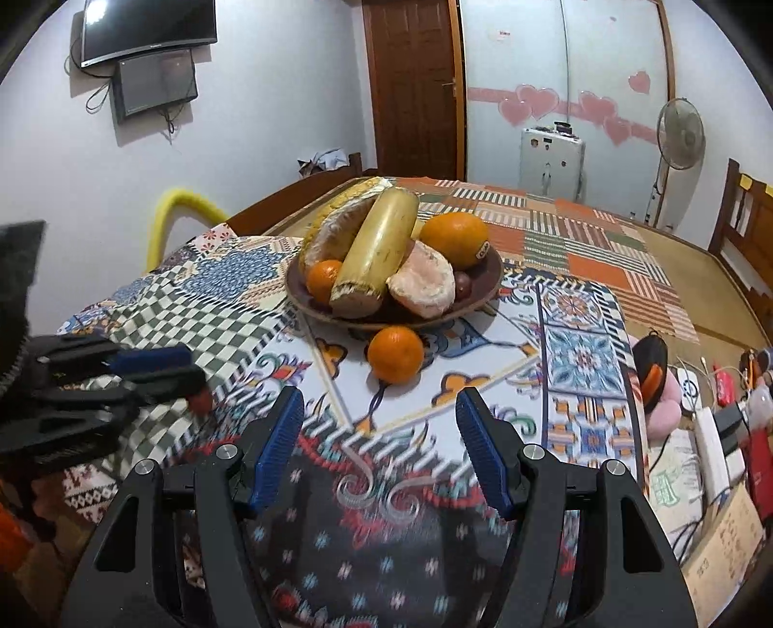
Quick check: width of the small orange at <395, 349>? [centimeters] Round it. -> Around 3 cm.
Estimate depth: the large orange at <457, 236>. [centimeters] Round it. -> Around 24 cm.
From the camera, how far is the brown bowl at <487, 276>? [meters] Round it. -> Around 0.24 m.
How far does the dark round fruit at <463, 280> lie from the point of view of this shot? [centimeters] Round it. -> Around 22 cm.
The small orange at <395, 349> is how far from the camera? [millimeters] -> Around 170 mm.
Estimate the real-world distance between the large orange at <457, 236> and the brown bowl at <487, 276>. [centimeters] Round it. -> Around 4 cm.
